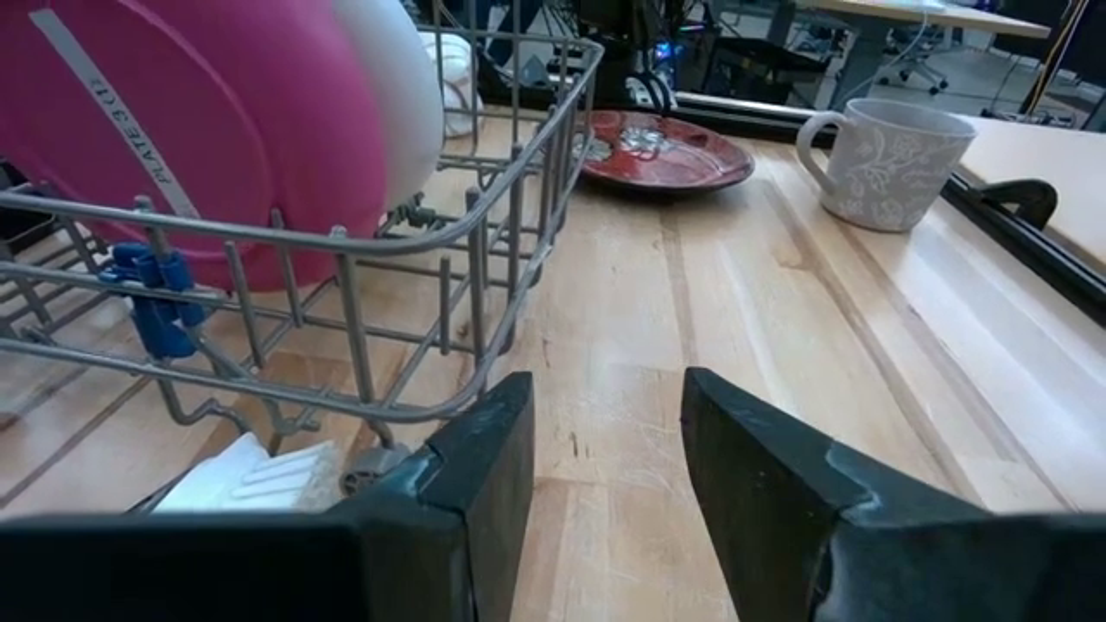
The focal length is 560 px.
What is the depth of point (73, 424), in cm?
23.3
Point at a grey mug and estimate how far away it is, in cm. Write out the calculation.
Location: (904, 140)
Endpoints: (797, 146), (948, 179)
Size in pixels = sqrt((948 - 797)^2 + (179 - 146)^2) = 155 px
True size ≈ 12.7 cm
Distance from the camera = focal length * true size / size in pixels = 560 * 12.7 / 155 = 45.9 cm
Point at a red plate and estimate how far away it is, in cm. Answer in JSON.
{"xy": [654, 154], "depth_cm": 55.4}
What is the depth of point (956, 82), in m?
4.038
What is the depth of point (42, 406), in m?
0.239
